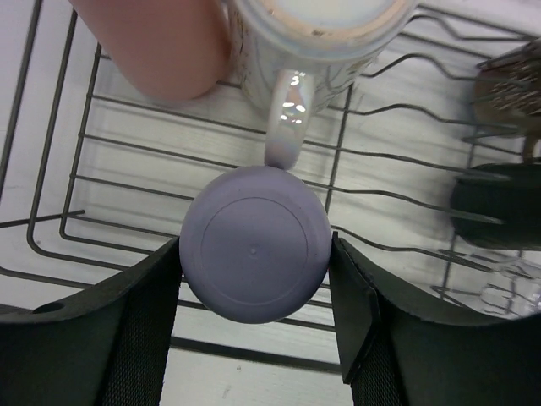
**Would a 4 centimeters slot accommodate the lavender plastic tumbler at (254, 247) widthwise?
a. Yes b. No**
b

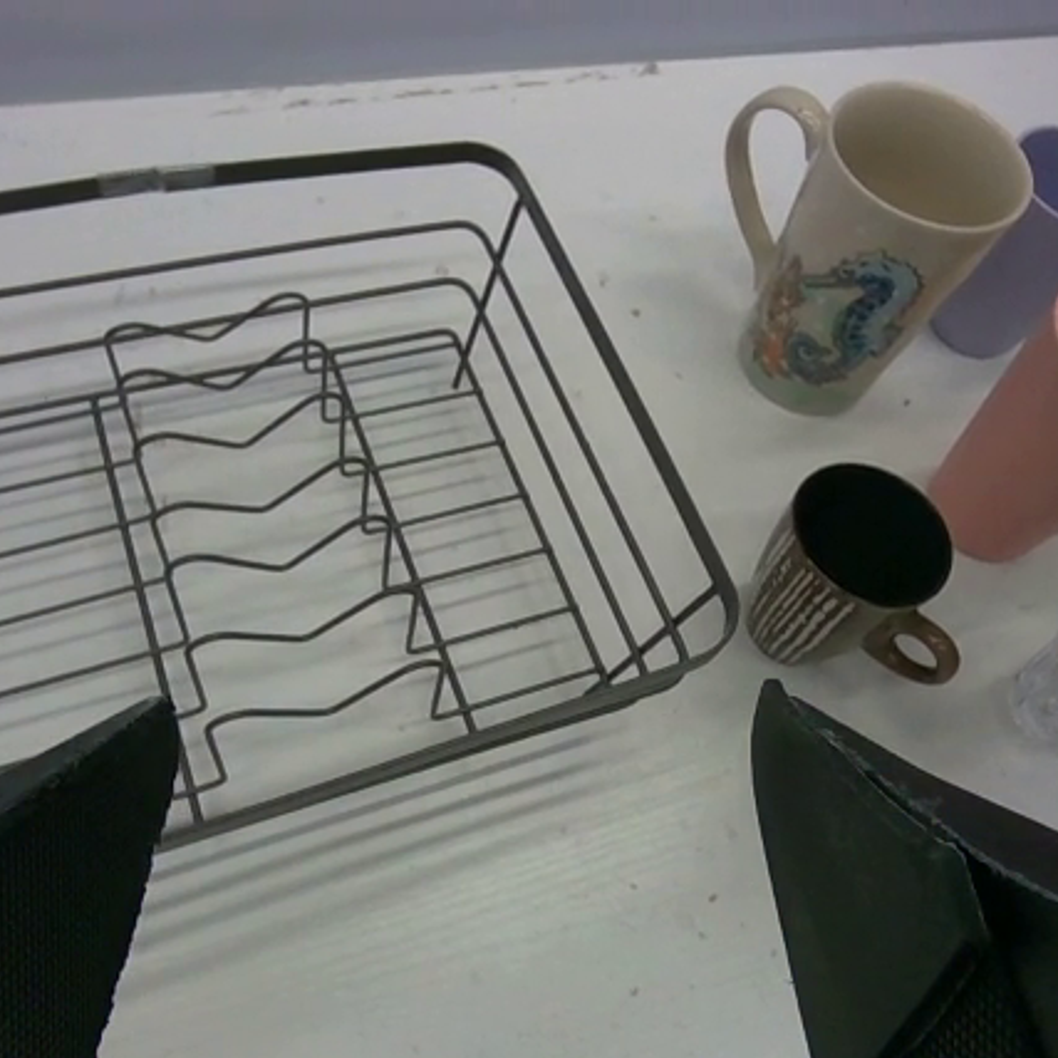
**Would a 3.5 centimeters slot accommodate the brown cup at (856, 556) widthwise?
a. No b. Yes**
a

